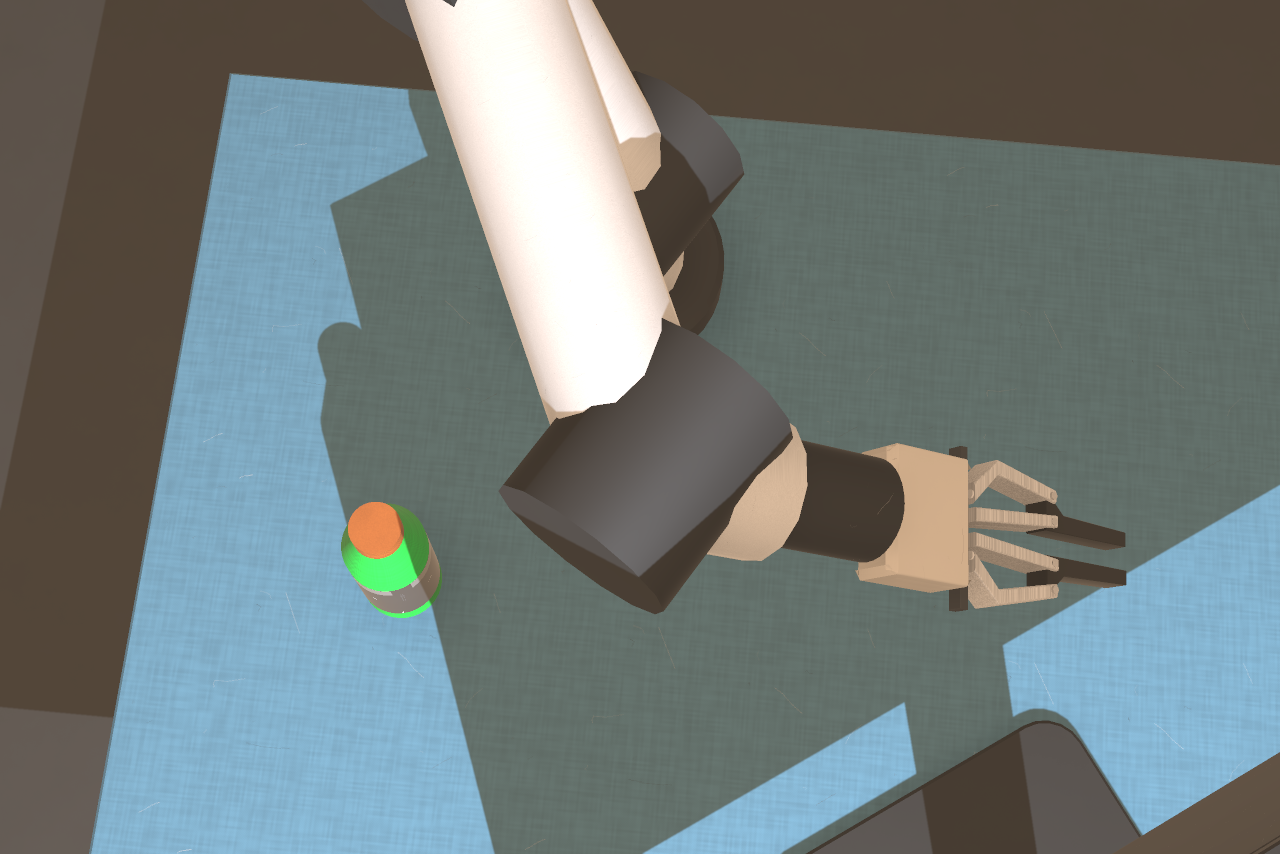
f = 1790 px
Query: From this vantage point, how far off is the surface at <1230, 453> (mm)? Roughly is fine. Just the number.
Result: 1159
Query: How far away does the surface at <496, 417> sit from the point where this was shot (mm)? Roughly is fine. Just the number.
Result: 1162
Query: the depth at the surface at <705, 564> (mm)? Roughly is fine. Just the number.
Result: 1134
